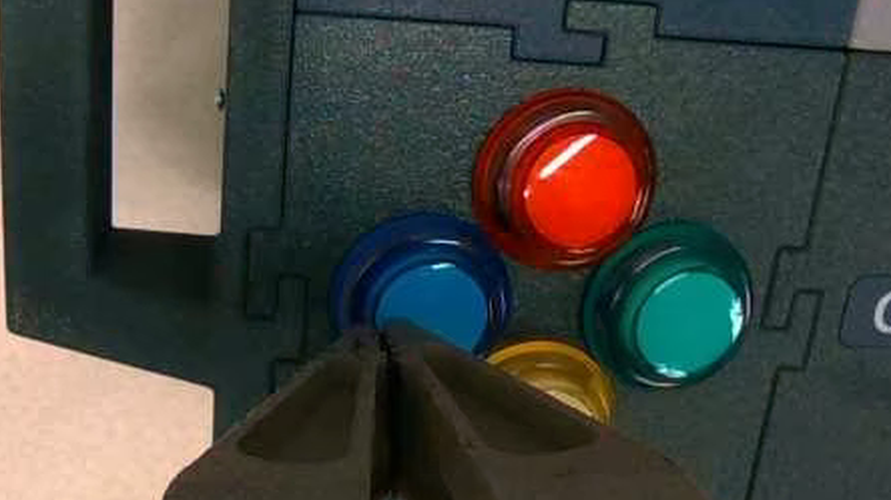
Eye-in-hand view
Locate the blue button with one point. (428, 298)
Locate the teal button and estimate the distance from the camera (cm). (673, 306), 16cm
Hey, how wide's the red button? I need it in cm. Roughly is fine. about 3cm
